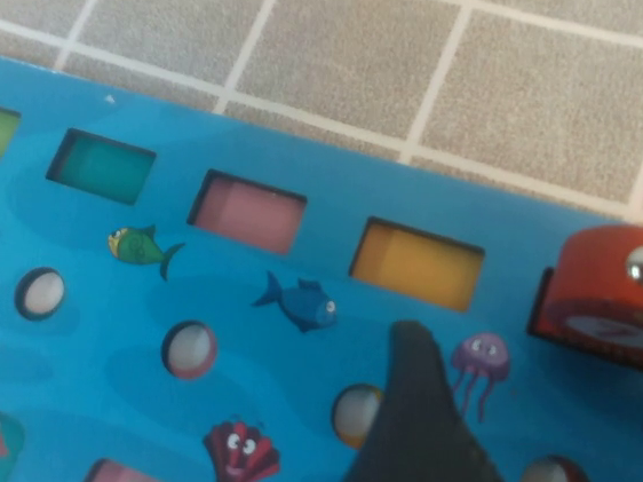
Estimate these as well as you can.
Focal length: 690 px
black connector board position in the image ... no black connector board in view
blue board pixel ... column 90, row 333
